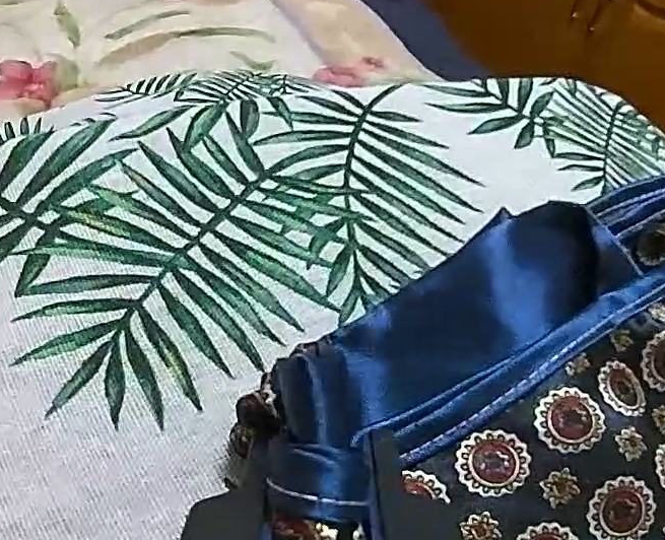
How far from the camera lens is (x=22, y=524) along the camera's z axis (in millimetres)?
107

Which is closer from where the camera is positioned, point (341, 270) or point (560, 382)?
point (560, 382)

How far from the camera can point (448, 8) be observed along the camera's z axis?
5.125 feet

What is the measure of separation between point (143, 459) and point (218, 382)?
0.086 ft

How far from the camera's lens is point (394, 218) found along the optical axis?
19.6cm

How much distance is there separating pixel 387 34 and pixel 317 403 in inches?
35.29

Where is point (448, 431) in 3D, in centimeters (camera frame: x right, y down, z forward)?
(2.3, 3.2, 12.0)

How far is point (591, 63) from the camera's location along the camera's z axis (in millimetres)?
1248

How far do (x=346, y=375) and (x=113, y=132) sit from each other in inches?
4.54

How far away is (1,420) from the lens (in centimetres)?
11.9

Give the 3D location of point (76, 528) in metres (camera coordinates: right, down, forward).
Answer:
(-0.051, 0.051, 0.111)

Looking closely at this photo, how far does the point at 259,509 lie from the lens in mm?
98

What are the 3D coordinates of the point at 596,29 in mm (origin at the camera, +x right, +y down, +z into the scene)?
(574, -528, 1214)

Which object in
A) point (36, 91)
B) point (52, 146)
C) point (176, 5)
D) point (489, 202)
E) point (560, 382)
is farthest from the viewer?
point (176, 5)

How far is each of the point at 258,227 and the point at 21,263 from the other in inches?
2.61

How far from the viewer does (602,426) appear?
0.456ft

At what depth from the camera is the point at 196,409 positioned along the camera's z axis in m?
0.135

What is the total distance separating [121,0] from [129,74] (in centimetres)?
19.1

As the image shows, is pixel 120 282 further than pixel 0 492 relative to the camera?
Yes

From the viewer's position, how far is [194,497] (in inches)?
4.79

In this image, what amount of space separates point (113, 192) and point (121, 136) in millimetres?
25

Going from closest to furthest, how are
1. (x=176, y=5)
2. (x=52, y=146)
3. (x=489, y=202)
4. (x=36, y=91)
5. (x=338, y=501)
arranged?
(x=338, y=501) < (x=52, y=146) < (x=489, y=202) < (x=36, y=91) < (x=176, y=5)

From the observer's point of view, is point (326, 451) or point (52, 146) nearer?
point (326, 451)
